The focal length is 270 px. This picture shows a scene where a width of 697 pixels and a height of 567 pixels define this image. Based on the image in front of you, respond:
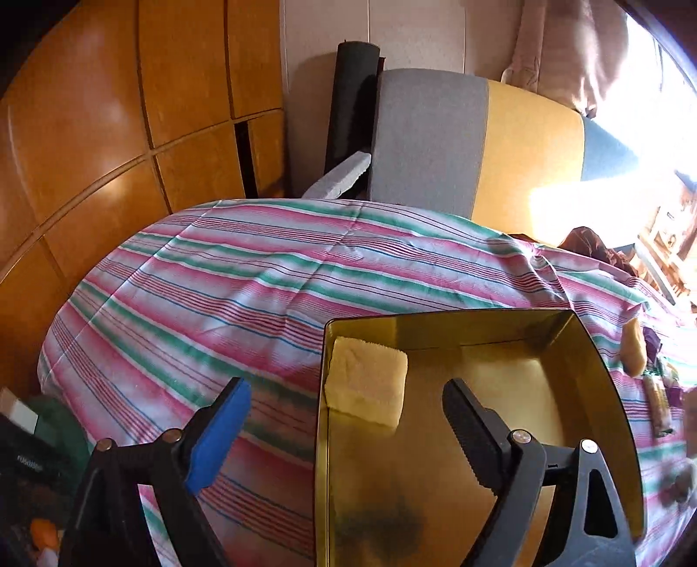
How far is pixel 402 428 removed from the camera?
20.7 cm

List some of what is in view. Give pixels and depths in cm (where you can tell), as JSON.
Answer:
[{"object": "yellow sponge", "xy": [366, 382], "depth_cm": 20.4}, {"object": "gold tin", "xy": [601, 371]}]

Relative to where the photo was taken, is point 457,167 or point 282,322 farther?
point 457,167

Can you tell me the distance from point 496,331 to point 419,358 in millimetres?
89

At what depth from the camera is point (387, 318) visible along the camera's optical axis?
0.230m

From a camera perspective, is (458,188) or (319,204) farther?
(458,188)

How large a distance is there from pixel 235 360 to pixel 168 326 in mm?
120

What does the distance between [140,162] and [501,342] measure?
87.4 centimetres

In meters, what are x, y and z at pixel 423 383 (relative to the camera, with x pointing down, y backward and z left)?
(0.072, -0.236, -0.072)

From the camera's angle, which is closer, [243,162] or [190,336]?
[190,336]

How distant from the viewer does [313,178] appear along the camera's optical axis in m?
1.236

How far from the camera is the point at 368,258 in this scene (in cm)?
37.0

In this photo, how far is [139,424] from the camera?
7.65 inches

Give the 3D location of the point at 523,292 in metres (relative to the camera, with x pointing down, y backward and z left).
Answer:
(-0.019, -0.321, -0.252)

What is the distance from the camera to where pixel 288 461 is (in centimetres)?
18.9

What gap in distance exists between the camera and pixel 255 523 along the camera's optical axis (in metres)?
0.147

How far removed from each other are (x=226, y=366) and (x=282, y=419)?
8.7cm

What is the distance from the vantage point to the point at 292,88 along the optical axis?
93.5 cm
